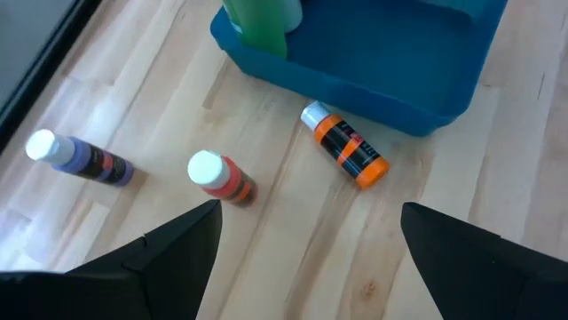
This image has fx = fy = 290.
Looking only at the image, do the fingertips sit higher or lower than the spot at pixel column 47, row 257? higher
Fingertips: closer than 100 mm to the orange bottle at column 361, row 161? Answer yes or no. no
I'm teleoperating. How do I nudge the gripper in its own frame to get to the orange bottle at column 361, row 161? 58 mm to the right, 34 mm down, 152 mm forward
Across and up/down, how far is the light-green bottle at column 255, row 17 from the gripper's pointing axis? 40 mm to the left, 91 mm up
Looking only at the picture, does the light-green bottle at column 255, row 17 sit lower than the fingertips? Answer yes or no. no
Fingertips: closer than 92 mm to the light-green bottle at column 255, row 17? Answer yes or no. no
